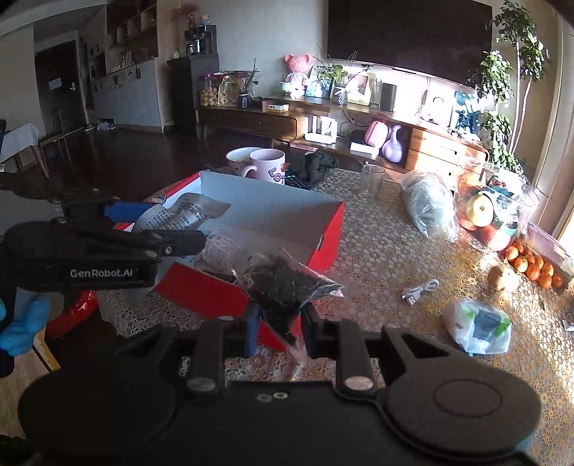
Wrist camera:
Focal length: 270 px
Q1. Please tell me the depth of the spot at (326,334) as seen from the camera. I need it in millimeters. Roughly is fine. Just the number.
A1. 95

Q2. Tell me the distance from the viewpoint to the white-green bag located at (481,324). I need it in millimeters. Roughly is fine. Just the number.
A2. 294

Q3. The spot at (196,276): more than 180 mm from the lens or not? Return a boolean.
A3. True

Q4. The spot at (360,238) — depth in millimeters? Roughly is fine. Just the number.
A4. 504

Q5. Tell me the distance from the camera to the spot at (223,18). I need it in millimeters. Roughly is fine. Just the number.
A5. 1906

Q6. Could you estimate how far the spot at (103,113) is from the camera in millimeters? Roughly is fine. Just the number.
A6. 3454

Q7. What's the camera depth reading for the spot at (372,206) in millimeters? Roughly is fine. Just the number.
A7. 599

